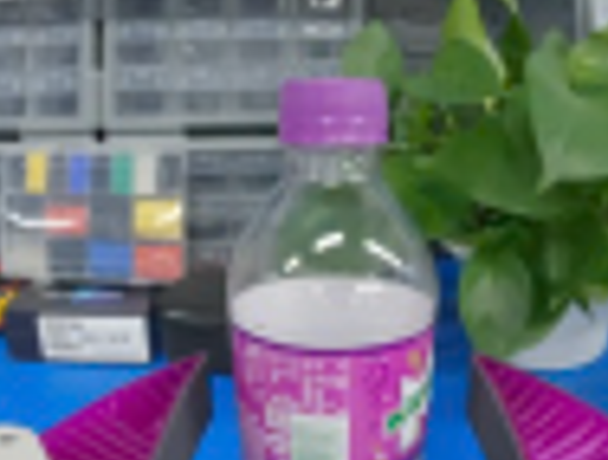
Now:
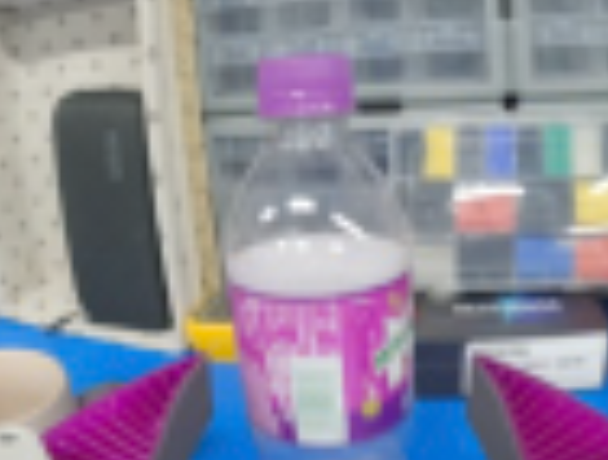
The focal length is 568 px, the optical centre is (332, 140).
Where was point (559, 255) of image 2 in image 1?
[121, 256]
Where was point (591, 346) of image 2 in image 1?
[133, 327]
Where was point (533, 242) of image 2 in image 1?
[101, 245]
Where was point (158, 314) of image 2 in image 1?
out of view
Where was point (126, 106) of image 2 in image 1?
out of view
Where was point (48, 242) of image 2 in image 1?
out of view
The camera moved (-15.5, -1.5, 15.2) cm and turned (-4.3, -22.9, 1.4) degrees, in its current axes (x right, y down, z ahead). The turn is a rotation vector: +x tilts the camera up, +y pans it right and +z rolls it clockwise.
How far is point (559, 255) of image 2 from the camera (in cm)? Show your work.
In image 1: (121, 256)
Lens distortion: too large to triangulate
Estimated depth: about 39.9 cm
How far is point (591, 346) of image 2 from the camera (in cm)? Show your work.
In image 1: (133, 327)
Lens distortion: too large to triangulate
Estimated depth: about 33.9 cm
